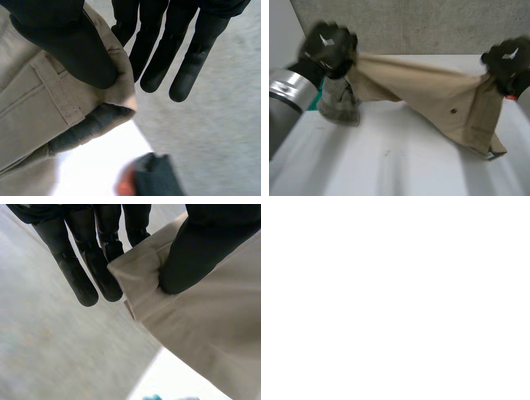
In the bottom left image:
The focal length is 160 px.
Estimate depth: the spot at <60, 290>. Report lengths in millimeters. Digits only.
644
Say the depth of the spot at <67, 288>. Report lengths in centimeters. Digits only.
65.4
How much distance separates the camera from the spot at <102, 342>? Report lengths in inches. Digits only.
25.7
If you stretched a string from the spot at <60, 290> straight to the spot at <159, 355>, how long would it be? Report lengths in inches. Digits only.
19.4
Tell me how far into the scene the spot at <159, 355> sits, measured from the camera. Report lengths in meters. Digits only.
0.680
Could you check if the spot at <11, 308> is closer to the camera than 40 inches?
yes
